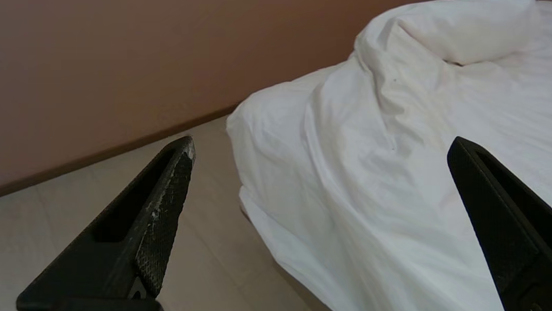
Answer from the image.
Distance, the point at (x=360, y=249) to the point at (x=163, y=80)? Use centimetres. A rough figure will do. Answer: 118 centimetres
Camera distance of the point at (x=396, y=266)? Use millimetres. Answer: 429 millimetres
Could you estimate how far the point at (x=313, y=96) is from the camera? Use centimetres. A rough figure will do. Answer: 66 centimetres
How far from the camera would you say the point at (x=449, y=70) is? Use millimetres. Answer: 638 millimetres
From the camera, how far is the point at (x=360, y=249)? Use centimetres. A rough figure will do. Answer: 48 centimetres
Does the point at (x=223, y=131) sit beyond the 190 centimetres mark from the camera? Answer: no
